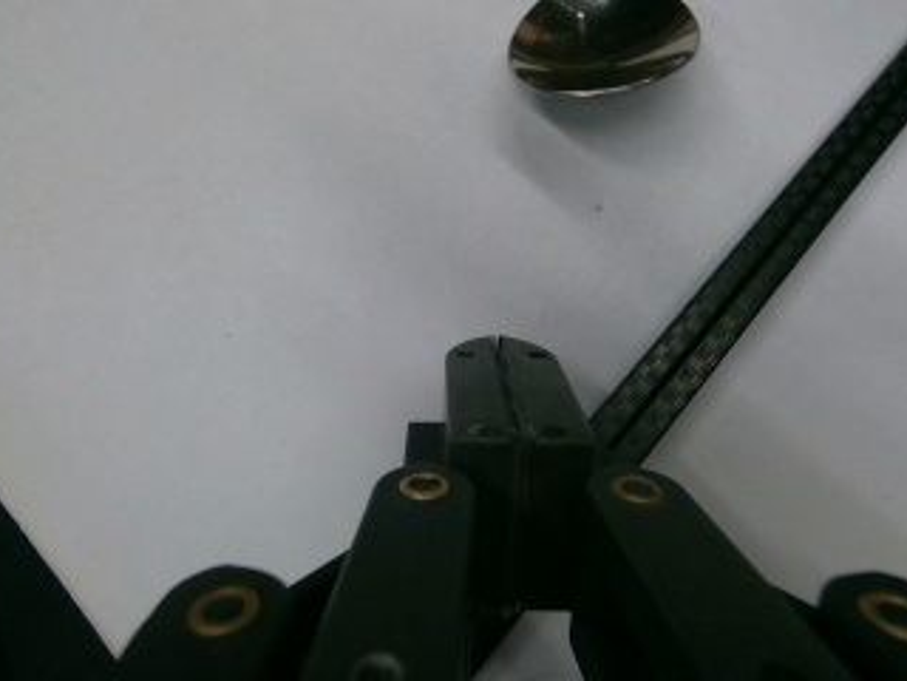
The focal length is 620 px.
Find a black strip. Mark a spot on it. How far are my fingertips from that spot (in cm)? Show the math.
Where the fingertips would meet: at (481, 388), depth ~ 11.2 cm
Black strip: at (661, 384), depth ~ 10.9 cm
Ahead = object depth - fingertip depth = 10.9 - 11.2 = -0.3 cm
Right of the fingertips ~ 3.2 cm
Down from the fingertips ~ -0.1 cm
Distance = sqrt(ahead**2 + right**2 + down**2) = sqrt((-0.3)**2 + 3.2**2 + (-0.1)**2) = 3.2 cm
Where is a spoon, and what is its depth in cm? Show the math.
Position in the image: (593, 49)
Edge pixels: (511, 48), (695, 48)
Span in the image = 695 - 511 = 184 px
Real span ~ 3.4 cm
Distance = focal length * real span / span in the image = 620 * 3.4 / 184 = 11.5 cm
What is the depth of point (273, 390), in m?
0.116
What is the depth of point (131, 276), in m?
0.126
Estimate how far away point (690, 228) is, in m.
0.117
